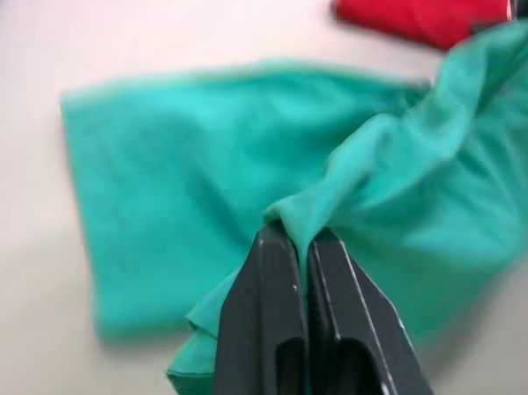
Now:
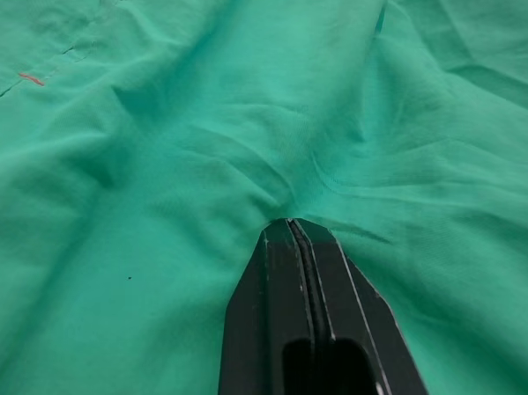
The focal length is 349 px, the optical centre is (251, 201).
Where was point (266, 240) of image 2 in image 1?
on the gripper
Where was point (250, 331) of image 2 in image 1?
on the gripper
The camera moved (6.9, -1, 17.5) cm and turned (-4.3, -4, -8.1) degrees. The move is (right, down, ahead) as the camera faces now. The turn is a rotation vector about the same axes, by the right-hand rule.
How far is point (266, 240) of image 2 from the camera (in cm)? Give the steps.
Match in image 1: it moves with the camera, so can't triangulate
Estimated depth ≈ 7.6 cm
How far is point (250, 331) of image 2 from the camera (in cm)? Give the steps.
Match in image 1: it moves with the camera, so can't triangulate
Estimated depth ≈ 6.0 cm
